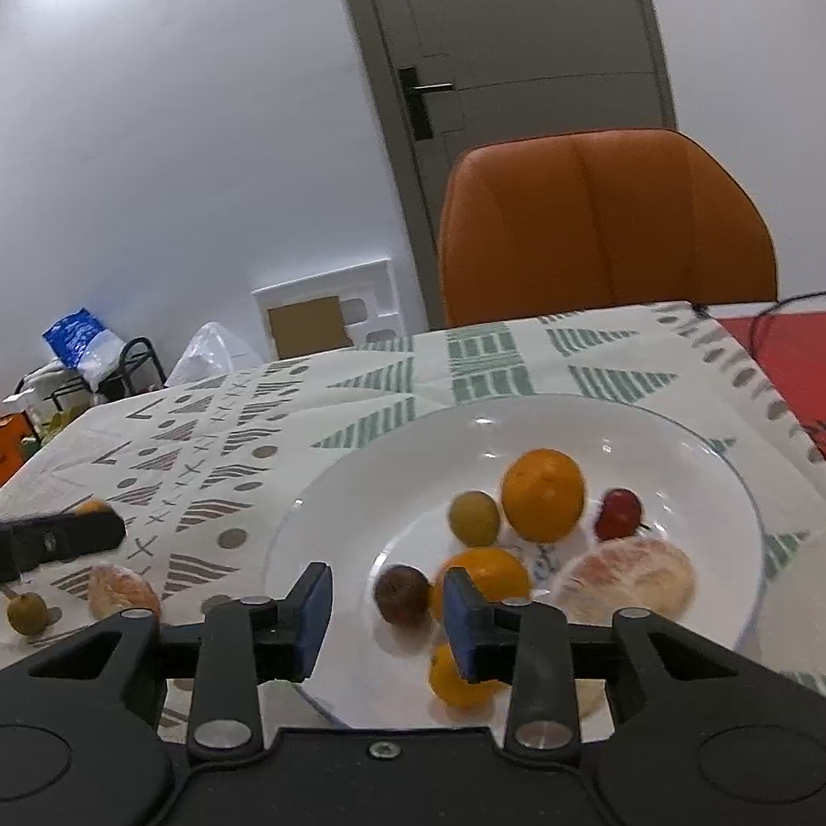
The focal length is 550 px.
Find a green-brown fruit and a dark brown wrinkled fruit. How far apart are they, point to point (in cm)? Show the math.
Green-brown fruit: at (472, 516), depth ≈ 24.7 cm
Dark brown wrinkled fruit: at (403, 589), depth ≈ 21.8 cm
Difference in the image plane ≈ 4.2 cm
Depth difference = 24.7 - 21.8 = 2.9 cm
Straight-line distance = sqrt(difference in the image plane^2 + depth difference^2) = sqrt(4.2^2 + 2.9^2) = 5.1 cm
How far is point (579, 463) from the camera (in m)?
0.264
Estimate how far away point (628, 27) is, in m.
1.127
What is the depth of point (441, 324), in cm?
172.7
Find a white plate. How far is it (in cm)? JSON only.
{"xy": [375, 512], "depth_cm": 27.3}
